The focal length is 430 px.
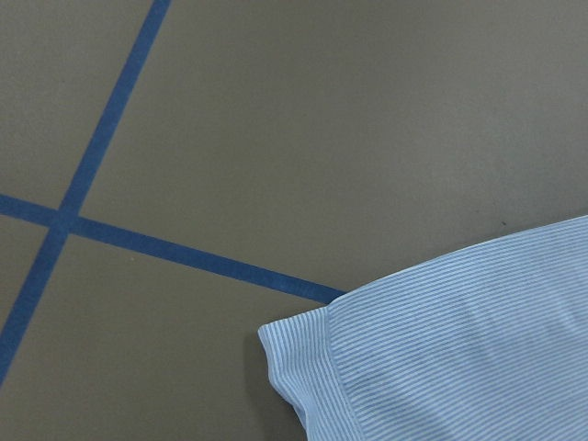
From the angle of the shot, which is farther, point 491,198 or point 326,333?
point 491,198

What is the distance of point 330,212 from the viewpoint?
26.0 centimetres

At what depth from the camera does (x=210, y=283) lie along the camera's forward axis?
0.755ft

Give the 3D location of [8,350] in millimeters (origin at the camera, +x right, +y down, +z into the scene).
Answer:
(-134, 60, 199)

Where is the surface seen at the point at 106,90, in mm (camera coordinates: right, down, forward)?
(-109, -77, 248)

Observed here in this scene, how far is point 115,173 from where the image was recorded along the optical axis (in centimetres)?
23.6

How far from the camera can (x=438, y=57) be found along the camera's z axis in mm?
319

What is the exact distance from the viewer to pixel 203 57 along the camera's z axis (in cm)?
27.0

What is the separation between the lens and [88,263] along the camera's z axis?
0.717ft

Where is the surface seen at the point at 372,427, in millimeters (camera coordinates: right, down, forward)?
(40, 105, 219)

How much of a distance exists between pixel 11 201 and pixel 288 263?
0.148 meters

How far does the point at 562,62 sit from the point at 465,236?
0.193 m

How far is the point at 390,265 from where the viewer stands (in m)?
0.259

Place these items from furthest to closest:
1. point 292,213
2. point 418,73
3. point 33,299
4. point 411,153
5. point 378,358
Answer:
1. point 418,73
2. point 411,153
3. point 292,213
4. point 378,358
5. point 33,299

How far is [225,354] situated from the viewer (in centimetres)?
22.1

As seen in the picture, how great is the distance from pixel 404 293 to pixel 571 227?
0.139 meters

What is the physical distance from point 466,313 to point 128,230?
0.200 metres

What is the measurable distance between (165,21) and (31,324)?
0.194 m

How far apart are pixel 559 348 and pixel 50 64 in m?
0.347

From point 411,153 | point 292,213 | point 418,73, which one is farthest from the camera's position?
point 418,73

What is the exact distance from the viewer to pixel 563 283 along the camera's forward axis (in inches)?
10.98
